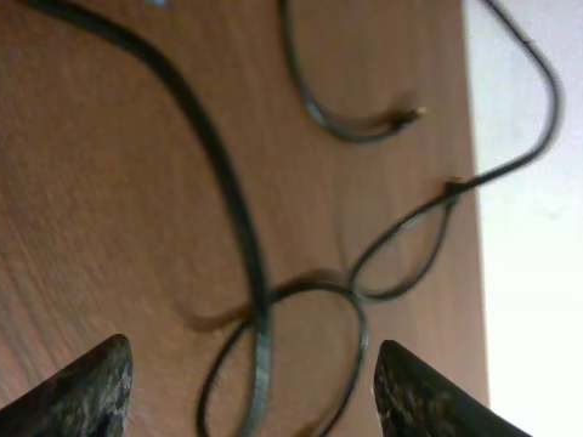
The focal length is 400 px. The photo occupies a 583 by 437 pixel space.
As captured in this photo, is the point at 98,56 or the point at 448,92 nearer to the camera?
the point at 98,56

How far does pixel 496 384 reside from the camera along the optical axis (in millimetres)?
573

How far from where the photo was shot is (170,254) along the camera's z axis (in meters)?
0.192

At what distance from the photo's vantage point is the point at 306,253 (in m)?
0.262

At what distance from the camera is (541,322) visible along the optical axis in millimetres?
471

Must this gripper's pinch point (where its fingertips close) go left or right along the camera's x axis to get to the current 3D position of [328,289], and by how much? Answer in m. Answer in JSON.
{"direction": "right", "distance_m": 0.034}

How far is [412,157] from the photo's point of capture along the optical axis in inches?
13.16

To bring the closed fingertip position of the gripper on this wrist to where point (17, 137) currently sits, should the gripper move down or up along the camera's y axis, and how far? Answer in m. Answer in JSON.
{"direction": "up", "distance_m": 0.064}

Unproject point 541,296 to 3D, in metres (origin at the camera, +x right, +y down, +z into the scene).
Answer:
(0.275, 0.087, 0.454)

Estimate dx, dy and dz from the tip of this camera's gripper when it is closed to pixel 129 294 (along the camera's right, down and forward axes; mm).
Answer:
(-68, 2, 85)

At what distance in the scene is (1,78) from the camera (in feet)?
0.438

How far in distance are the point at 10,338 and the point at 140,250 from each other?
6.1 centimetres

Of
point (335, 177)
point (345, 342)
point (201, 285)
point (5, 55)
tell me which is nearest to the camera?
point (5, 55)

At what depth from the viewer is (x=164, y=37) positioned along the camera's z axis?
6.81 inches

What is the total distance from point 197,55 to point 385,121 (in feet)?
0.533

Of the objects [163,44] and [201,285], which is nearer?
[163,44]

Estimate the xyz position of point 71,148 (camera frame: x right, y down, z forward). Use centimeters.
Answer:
(-8.9, -2.8, 15.3)

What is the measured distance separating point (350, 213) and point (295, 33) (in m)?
0.126

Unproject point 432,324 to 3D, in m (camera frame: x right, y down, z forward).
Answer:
(0.143, 0.108, 0.412)

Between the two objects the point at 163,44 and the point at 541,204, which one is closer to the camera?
the point at 163,44

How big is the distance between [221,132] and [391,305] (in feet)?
0.738

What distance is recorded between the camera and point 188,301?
8.00 inches

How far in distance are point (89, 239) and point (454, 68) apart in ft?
1.103

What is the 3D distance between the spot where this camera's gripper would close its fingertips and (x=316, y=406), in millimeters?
229

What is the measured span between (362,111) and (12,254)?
22.5 cm

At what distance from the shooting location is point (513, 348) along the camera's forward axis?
519 mm

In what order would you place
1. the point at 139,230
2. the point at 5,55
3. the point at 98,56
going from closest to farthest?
the point at 5,55 < the point at 98,56 < the point at 139,230
